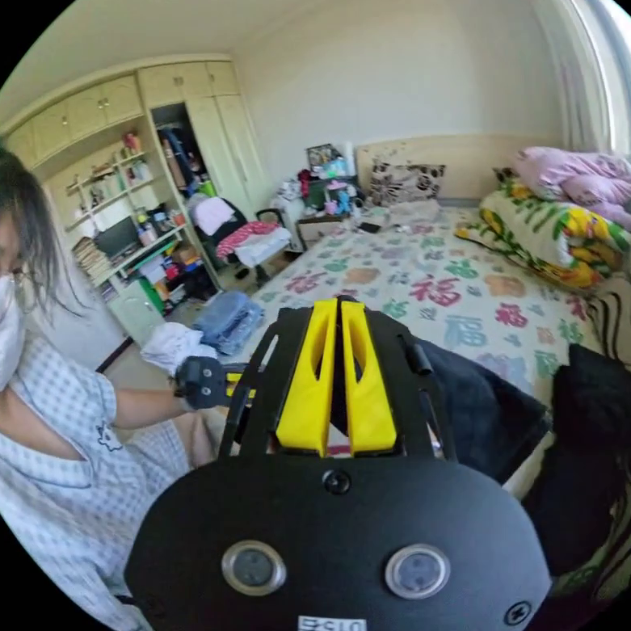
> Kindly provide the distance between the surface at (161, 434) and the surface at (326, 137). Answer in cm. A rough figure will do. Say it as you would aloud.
Two hundred eighty-three centimetres.
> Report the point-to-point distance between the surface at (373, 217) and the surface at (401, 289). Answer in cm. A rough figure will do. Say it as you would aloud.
Ninety-eight centimetres.
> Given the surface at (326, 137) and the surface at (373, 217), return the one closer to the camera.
The surface at (373, 217).
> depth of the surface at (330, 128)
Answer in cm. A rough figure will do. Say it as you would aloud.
One hundred ninety-nine centimetres.
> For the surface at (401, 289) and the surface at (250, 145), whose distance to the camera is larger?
The surface at (250, 145).
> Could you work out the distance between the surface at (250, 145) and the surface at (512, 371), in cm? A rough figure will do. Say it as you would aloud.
Three hundred forty-nine centimetres.
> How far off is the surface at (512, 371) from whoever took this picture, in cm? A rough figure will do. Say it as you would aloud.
Fifty centimetres.
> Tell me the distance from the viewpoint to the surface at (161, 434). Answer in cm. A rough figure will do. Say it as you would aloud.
Fifty-seven centimetres.
